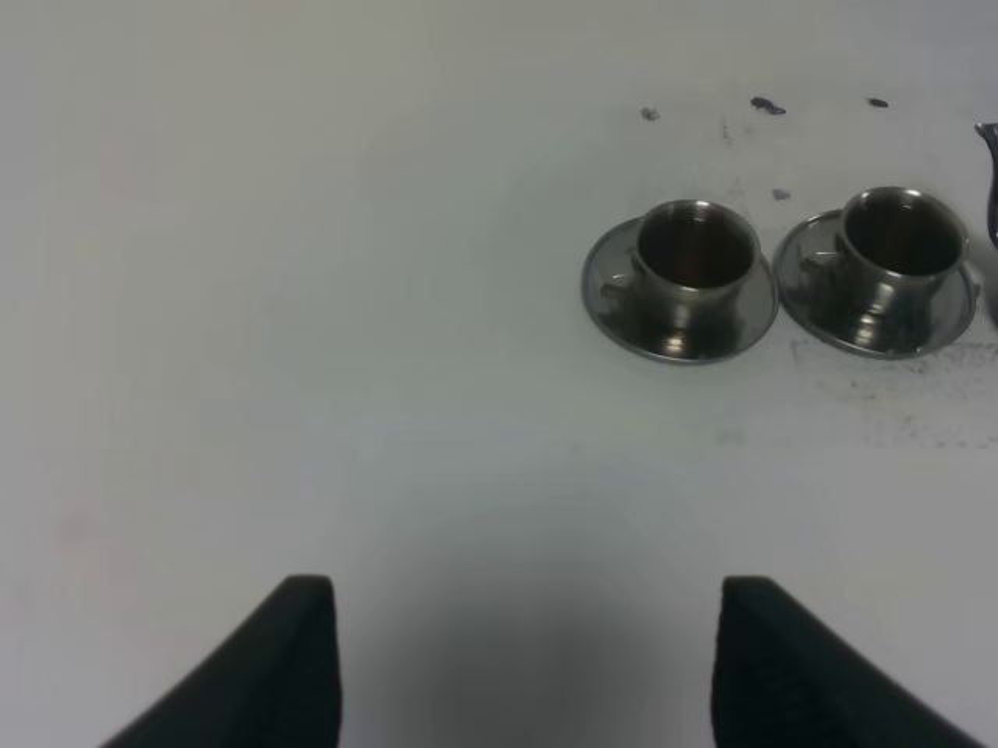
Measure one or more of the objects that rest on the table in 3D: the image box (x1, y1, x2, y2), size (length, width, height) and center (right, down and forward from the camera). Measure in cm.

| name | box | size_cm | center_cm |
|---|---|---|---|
| metal saucer | [773, 210, 976, 360] | [9.3, 6.8, 1.6] | [17.7, -3.9, 45.9] |

